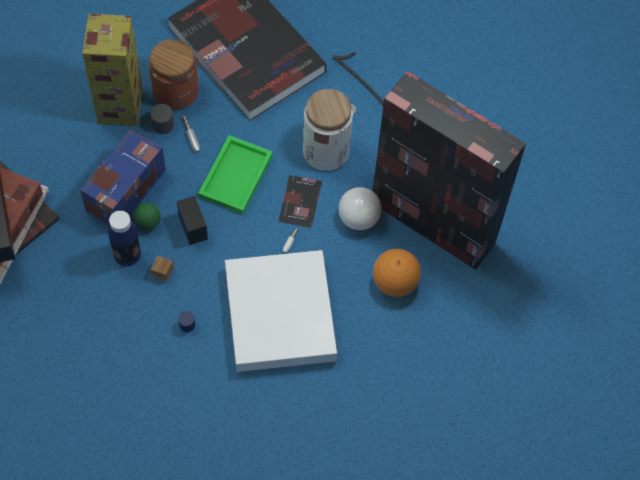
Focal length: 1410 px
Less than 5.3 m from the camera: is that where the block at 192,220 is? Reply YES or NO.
YES
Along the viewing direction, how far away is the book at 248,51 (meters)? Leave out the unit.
2.33
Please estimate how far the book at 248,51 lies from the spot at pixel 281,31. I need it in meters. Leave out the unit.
0.07
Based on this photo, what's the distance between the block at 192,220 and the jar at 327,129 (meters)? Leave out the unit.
0.25
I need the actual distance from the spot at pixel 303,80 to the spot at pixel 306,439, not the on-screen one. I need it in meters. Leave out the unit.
0.61
